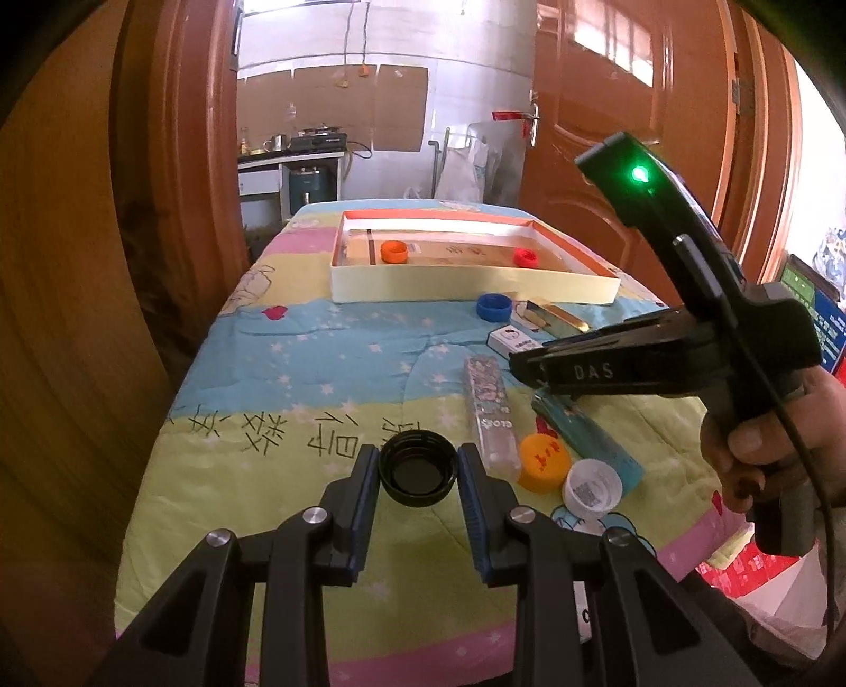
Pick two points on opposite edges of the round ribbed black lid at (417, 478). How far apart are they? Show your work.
Physical span ≈ 3.0 cm
Edges: (417, 429), (417, 508)
Span in the image = 508 - 429 = 79 px
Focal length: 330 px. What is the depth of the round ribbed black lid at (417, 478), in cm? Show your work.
Distance = focal length · physical span / span in the image = 330 · 3.0 / 79 = 12.5 cm
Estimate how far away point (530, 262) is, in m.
0.353
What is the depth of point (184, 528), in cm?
10.5
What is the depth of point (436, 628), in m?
0.092
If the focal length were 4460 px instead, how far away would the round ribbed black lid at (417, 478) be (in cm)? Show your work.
Distance = focal length · physical span / span in the image = 4460 · 3.0 / 79 = 169.4 cm
